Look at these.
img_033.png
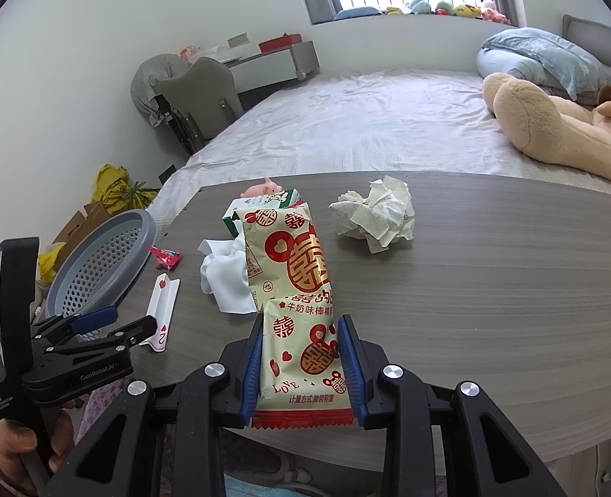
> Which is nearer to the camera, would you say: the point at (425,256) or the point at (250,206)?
The point at (425,256)
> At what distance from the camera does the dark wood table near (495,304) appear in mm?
158 mm
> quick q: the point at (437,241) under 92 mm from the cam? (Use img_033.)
No
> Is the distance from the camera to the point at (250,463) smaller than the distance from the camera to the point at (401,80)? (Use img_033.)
Yes
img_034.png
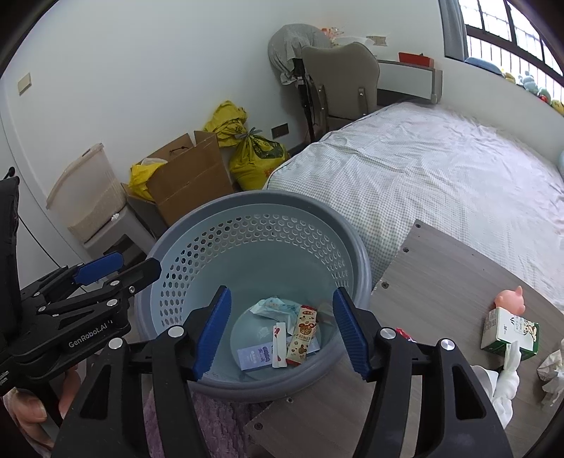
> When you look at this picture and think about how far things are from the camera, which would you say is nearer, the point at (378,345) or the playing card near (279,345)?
The point at (378,345)
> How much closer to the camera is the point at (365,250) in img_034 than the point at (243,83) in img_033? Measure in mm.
1081 mm
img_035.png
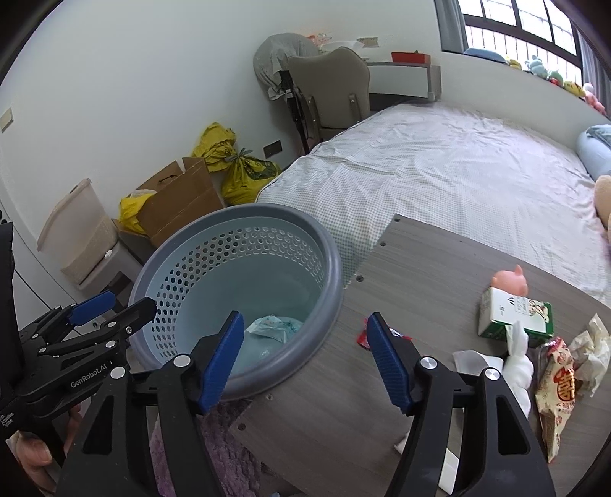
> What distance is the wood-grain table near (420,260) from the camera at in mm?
236 mm
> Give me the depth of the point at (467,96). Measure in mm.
990 mm
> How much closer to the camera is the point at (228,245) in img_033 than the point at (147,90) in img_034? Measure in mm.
517 mm
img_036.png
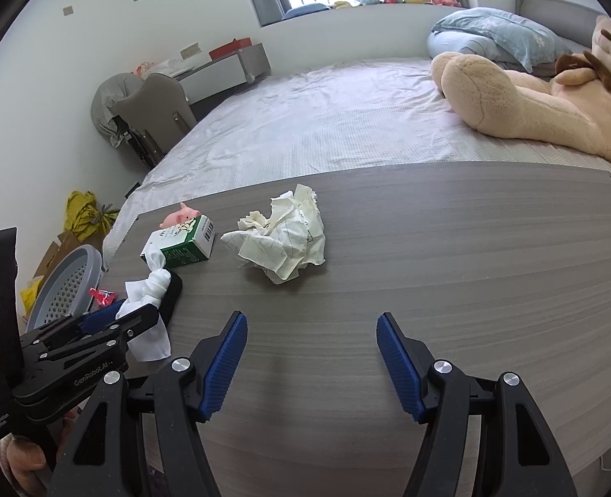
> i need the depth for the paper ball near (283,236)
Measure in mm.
170 mm
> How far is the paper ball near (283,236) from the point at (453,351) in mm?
133 mm
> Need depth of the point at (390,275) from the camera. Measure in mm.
170 mm
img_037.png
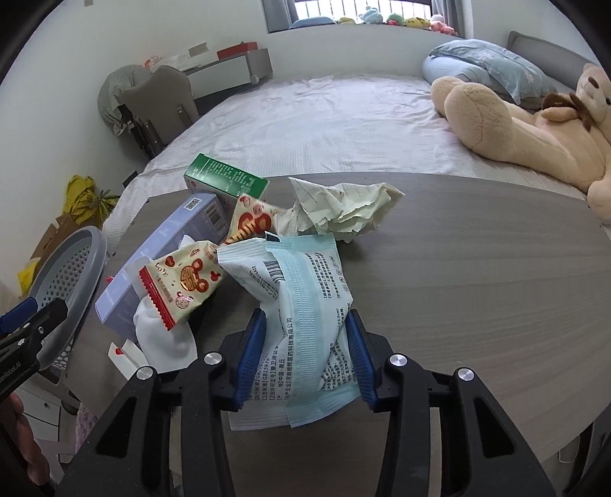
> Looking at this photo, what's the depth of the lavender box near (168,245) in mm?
167 mm
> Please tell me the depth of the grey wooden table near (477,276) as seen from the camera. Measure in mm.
152 mm
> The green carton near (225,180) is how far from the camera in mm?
195 mm
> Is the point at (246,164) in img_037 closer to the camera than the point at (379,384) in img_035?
No
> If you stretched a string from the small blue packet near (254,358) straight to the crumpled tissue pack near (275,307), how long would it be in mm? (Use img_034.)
112 mm
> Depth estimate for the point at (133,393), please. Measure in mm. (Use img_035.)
57 mm
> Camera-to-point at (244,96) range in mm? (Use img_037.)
1049 mm
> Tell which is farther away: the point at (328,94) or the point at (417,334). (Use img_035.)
The point at (328,94)
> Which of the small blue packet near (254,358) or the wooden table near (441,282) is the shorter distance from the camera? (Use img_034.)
The wooden table
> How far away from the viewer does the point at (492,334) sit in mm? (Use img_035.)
151 mm
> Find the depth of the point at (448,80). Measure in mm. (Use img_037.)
501 mm
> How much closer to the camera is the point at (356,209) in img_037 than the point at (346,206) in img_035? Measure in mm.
329 mm
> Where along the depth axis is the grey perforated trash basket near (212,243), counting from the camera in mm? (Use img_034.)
329 mm
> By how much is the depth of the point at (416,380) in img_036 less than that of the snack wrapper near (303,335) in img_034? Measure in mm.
276 mm
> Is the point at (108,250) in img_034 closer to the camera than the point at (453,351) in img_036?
No
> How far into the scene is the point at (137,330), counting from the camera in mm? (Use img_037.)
124 mm
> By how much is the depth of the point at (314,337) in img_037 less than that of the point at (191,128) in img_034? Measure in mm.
954 mm
